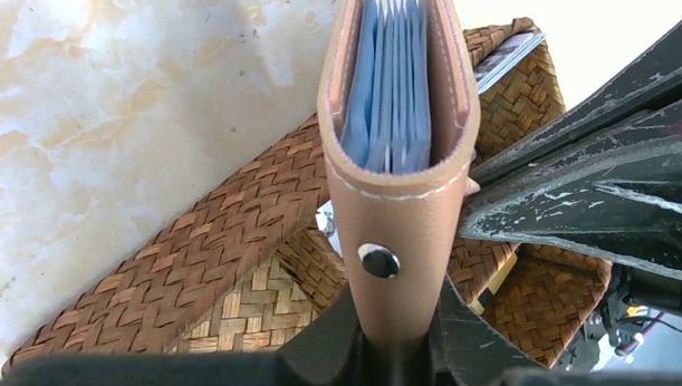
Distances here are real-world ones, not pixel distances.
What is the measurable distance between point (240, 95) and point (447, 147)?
17.5cm

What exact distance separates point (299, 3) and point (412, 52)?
0.167 metres

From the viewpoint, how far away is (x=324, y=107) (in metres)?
0.071

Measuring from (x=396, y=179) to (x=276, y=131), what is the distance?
18.9cm

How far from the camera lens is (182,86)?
0.218 m

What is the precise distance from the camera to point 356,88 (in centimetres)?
8.3

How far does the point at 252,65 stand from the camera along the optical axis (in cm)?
23.3

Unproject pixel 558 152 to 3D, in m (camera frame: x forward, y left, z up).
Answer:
(0.113, -0.053, 0.010)

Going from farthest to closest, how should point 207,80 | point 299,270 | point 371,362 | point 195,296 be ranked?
point 299,270
point 207,80
point 195,296
point 371,362

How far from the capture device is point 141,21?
0.206 metres

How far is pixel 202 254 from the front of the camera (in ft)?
0.622

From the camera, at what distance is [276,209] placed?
0.619ft

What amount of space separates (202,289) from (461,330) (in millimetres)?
110

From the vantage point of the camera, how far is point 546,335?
0.292m

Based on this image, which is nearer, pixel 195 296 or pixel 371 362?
pixel 371 362

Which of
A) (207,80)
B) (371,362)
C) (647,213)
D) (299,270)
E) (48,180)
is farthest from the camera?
(299,270)

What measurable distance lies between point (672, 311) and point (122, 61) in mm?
480

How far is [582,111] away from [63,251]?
7.68 inches

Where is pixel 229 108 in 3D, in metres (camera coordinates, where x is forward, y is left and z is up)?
(0.230, 0.050, 0.038)

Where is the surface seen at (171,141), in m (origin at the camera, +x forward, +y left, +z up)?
(0.219, 0.072, 0.022)

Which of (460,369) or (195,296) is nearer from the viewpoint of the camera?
(460,369)

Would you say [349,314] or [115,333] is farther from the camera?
[115,333]

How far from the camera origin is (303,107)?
0.820ft
